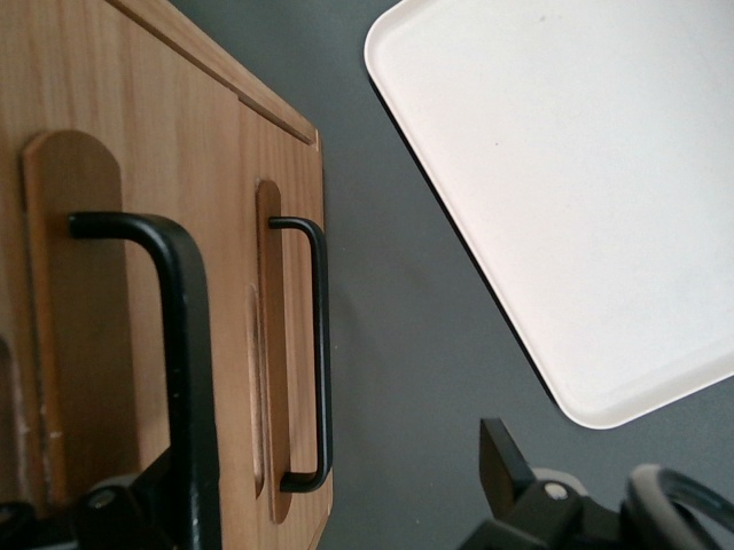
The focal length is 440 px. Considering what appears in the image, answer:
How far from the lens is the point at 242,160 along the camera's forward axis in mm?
229

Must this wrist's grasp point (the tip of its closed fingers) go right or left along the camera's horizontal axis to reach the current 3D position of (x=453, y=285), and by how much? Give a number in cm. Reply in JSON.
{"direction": "right", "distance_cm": 7.8}

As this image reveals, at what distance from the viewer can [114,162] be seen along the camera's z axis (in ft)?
0.433

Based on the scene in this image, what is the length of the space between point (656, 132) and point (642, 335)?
159mm

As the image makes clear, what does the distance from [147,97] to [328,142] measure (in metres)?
0.235

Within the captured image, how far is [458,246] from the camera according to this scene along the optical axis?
0.371 m

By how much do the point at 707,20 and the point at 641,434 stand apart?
32.3 centimetres

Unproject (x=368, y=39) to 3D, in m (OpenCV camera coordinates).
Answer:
(-0.003, -0.192, 0.357)

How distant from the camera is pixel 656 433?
36.0 centimetres

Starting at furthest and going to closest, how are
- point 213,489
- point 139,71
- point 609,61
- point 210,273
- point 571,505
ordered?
point 609,61 > point 210,273 > point 139,71 > point 213,489 > point 571,505

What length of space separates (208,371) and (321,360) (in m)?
0.142

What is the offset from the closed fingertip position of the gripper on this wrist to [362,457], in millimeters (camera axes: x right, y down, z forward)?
(1, 114, 249)

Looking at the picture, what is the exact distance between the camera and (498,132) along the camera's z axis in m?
0.353

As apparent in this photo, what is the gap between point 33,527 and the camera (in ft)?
0.303

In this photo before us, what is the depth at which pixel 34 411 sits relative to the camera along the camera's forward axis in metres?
0.106

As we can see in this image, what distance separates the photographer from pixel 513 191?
1.167 feet

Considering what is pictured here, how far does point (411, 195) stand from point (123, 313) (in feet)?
0.894

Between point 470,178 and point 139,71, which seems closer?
point 139,71

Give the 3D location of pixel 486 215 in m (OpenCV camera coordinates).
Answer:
(0.093, -0.048, 0.361)

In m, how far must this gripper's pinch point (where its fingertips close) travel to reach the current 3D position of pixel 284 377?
0.125

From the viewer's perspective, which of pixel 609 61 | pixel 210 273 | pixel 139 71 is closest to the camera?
pixel 139 71

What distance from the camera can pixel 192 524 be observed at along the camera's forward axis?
11.4 cm

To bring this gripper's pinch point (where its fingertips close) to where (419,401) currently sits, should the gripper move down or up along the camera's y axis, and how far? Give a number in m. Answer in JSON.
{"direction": "down", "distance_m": 0.058}

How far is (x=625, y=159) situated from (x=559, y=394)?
0.196 metres

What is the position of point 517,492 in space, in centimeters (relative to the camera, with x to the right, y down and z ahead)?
(3.4, 5.0, 10.1)

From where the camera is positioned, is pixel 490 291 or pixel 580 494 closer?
pixel 580 494

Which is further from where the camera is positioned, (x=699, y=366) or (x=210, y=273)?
(x=699, y=366)
